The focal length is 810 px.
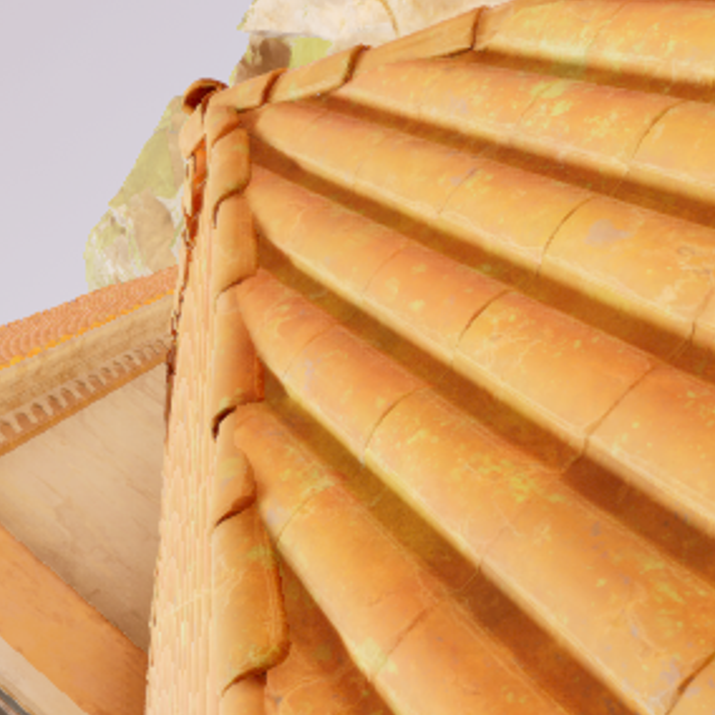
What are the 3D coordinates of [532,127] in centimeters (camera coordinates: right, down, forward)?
(40, -51, 190)

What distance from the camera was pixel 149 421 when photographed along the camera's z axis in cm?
927

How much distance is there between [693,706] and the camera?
977 mm

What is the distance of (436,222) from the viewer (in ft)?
6.34

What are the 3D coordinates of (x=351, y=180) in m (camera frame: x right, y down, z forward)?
(-0.02, -0.47, 2.24)

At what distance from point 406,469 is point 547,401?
11.2 inches

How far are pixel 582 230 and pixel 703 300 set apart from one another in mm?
318

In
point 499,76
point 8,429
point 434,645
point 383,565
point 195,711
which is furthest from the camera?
point 8,429

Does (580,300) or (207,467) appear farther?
(207,467)

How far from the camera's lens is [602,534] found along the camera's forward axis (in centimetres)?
119

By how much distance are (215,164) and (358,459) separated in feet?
4.59

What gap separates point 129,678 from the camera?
6.49 meters

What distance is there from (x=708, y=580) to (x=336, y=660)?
0.63 metres

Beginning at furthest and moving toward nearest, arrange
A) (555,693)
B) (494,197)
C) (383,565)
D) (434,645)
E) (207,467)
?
(207,467) > (494,197) > (383,565) > (434,645) > (555,693)

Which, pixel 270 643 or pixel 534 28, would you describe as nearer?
pixel 270 643

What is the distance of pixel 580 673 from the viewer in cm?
113

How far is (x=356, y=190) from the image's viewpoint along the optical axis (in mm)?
2230

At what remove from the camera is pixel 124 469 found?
8.45m

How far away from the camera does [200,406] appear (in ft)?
9.44

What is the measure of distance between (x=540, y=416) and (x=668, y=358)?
23cm

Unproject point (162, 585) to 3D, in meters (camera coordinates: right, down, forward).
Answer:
(-1.26, 1.49, 5.09)

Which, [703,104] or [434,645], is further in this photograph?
[703,104]

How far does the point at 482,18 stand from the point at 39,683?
5.89 meters
